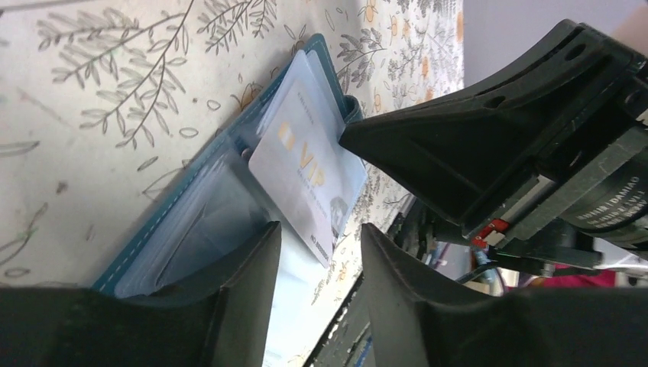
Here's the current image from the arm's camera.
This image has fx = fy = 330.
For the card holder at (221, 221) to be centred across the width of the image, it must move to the right.
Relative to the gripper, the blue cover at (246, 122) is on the left.
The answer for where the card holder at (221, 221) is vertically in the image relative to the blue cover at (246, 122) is down.
